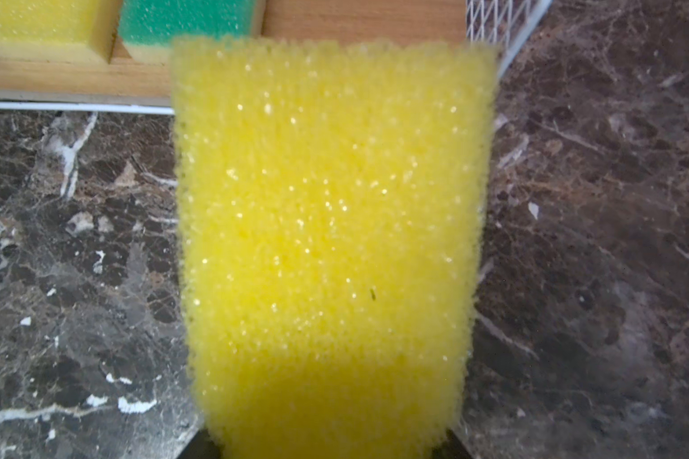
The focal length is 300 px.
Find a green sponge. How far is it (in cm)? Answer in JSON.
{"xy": [177, 2], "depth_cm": 15.5}
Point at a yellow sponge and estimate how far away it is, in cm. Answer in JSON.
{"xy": [335, 144], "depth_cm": 6.0}
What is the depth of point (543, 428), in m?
0.146
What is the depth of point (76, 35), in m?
0.160
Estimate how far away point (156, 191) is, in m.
0.177
